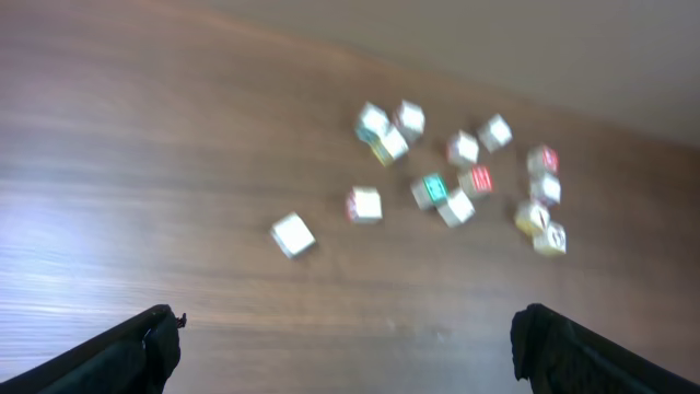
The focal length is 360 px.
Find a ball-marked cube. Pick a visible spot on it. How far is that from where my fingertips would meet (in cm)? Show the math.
Where the fingertips would meet: at (347, 323), depth ~ 9.5 cm
Ball-marked cube: at (363, 203), depth ~ 41.4 cm
Forward = object depth - fingertip depth = 41.4 - 9.5 = 31.9 cm
Right of the fingertips ~ 1.5 cm
Down from the fingertips ~ -2.8 cm
Distance = sqrt(forward**2 + right**2 + down**2) = sqrt(31.9**2 + 1.5**2 + (-2.8)**2) = 32.1 cm
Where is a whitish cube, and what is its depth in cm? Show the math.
Location: (455, 211)
Opposite edges: (443, 217), (468, 200)
Size in the image = sqrt((468 - 443)**2 + (217 - 200)**2) = 30 px
True size ~ 3.9 cm
Distance from the camera = focal length * true size / size in the image = 360 * 3.9 / 30 = 46.8 cm
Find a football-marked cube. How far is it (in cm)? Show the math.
Location: (292, 235)
Opposite edges: (281, 220), (303, 251)
Size in the image = sqrt((303 - 281)**2 + (251 - 220)**2) = 38 px
True size ~ 4.1 cm
Distance from the camera = focal length * true size / size in the image = 360 * 4.1 / 38 = 38.8 cm
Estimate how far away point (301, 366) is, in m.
0.363
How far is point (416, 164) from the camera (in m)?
0.495
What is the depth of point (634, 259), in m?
0.575
